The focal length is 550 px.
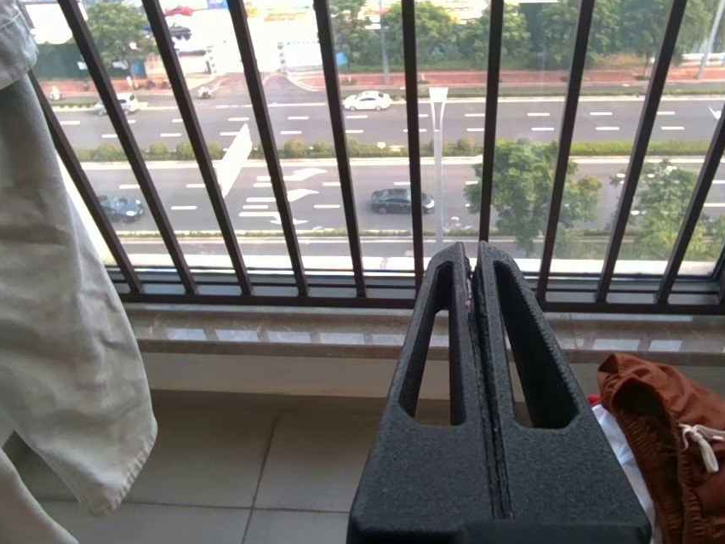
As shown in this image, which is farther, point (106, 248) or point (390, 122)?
point (106, 248)

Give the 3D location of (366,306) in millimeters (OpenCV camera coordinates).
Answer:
(10, 77, 1212)

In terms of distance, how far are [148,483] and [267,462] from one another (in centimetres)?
26.9

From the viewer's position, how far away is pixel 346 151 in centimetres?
96.5

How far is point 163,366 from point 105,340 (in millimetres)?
619

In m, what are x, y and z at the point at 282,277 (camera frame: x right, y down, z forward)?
(-0.175, 0.012, 1.245)

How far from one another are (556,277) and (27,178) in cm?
95.1

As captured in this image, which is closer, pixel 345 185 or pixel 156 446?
pixel 345 185

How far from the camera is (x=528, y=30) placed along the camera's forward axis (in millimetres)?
803

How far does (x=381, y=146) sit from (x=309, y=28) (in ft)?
0.741

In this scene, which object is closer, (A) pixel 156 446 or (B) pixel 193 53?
(B) pixel 193 53

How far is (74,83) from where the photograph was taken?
3.216 feet

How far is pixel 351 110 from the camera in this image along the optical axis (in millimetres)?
937

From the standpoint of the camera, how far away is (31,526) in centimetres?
65.1

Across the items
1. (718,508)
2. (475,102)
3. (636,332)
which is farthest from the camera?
(636,332)

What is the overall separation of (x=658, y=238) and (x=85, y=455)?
40.95 inches

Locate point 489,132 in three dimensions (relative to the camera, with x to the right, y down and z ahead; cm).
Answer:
(21.0, -23.1, 90.5)

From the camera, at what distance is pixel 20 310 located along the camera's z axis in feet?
2.011

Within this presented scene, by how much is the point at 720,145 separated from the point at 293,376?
0.985m

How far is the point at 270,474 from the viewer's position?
50.35 inches

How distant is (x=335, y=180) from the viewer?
1.042 metres

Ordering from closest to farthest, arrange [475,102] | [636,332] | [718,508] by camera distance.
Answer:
[718,508] → [475,102] → [636,332]

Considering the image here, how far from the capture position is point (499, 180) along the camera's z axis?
0.997 m
